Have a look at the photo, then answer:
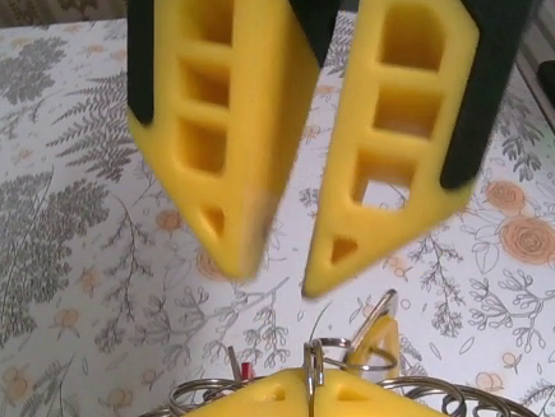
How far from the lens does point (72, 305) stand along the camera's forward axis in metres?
0.324

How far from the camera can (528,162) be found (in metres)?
0.365

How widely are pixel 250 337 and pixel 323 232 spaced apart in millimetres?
219

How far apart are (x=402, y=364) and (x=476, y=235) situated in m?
0.107

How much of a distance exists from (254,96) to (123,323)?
0.841 feet

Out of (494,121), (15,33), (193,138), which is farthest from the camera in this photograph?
(15,33)

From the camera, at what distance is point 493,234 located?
325 mm

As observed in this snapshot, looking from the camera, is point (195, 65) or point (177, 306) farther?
point (177, 306)

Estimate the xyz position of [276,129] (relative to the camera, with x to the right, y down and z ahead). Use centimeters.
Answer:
(0.0, -1.7, 10.5)

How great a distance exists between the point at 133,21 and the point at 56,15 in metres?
0.635

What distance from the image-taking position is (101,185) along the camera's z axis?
39.6cm

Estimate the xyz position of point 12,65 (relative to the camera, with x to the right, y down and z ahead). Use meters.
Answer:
(-0.278, -0.150, 0.531)

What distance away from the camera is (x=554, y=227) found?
0.323m

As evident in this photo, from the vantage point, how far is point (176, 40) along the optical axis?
0.090 meters

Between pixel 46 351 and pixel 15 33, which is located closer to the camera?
pixel 46 351

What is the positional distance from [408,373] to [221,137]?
8.47 inches

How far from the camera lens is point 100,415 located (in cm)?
27.4

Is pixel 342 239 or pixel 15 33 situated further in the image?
pixel 15 33

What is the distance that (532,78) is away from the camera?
43.1cm

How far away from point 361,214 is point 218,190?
27mm

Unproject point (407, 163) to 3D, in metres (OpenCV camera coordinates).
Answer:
(0.022, -0.008, 0.084)

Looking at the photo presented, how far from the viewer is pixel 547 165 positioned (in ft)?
1.186

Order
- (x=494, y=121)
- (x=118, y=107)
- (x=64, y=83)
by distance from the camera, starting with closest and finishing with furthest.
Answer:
(x=494, y=121) < (x=118, y=107) < (x=64, y=83)
